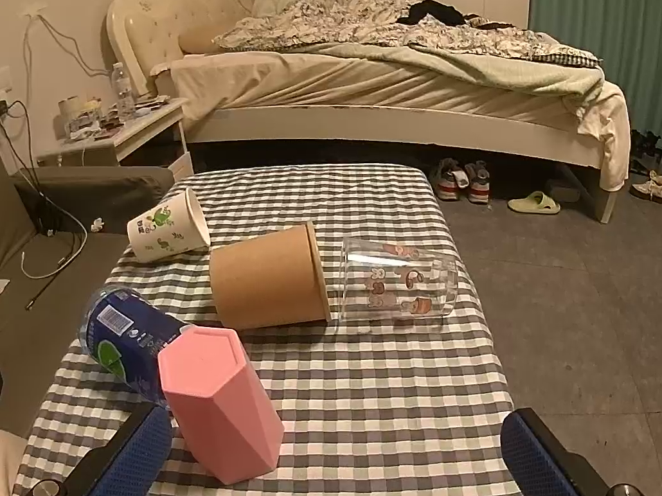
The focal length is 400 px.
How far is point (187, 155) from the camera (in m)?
1.447
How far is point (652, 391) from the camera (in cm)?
81.1
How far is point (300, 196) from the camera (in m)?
0.525
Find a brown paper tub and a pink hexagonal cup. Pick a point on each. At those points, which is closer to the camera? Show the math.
Brown paper tub: at (268, 281), depth ≈ 29.8 cm
Pink hexagonal cup: at (229, 423), depth ≈ 19.9 cm
Depths: 19.9 < 29.8
Answer: pink hexagonal cup
